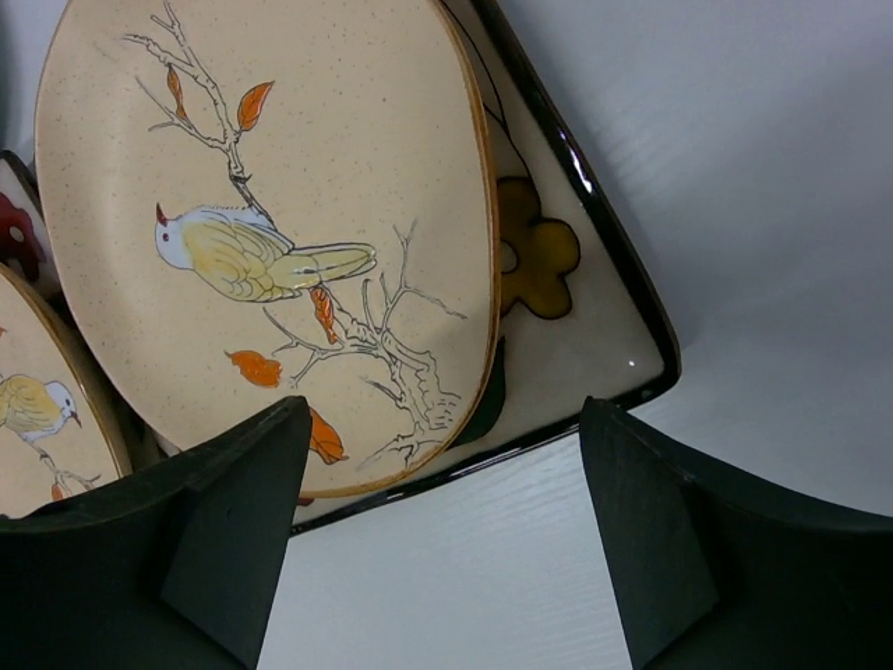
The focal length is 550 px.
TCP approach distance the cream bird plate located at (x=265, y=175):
3.5 inches
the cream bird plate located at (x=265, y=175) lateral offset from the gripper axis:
left 2.5 inches
